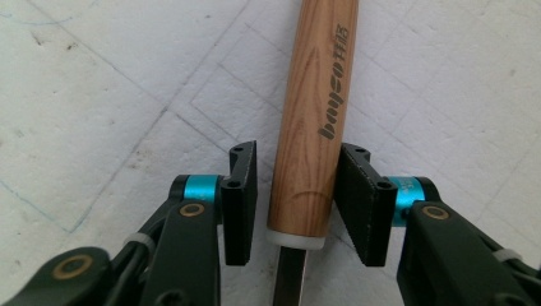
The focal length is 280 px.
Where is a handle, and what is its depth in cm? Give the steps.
Location: (313, 121)
Edge pixels: (283, 113), (344, 123)
Size in the image = sqrt((344 - 283)**2 + (123 - 113)**2) = 62 px
Actual size ~ 2.0 cm
Distance = focal length * actual size / size in the image = 280 * 2.0 / 62 = 9.0 cm
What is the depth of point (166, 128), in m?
0.11
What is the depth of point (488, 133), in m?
0.11
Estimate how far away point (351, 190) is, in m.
0.08
